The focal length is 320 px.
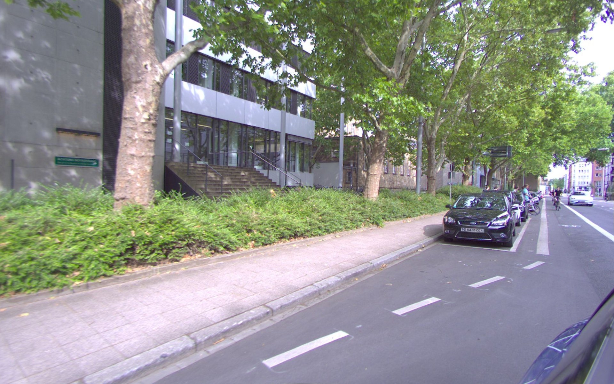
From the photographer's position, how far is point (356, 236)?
8.77m

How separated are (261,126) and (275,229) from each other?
18.4 m

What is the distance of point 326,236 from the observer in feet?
27.5

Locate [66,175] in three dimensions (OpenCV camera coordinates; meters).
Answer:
(-7.82, -0.42, 10.50)

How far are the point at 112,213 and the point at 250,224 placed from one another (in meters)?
2.64

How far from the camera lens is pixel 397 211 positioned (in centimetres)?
1235

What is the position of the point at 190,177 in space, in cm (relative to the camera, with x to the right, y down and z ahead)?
(-481, -43, 1353)

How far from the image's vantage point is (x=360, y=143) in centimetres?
3633

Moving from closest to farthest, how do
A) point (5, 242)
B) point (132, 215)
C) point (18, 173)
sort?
point (5, 242)
point (132, 215)
point (18, 173)

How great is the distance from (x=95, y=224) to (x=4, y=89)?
8173 millimetres

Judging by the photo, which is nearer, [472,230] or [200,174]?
[472,230]

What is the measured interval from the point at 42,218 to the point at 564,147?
198 feet

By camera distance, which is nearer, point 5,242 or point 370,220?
point 5,242

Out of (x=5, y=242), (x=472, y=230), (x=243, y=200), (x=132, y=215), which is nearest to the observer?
(x=5, y=242)

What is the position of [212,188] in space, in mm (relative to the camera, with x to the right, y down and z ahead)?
(-3777, 4, 13250)

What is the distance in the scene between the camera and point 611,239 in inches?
385

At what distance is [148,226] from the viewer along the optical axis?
4916 mm

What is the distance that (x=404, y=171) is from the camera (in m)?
56.5

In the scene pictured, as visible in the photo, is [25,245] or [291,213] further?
[291,213]

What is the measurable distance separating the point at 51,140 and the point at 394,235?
36.5 ft

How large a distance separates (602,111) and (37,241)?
1776 inches

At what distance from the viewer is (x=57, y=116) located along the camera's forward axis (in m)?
10.3

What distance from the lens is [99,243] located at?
4.41 m
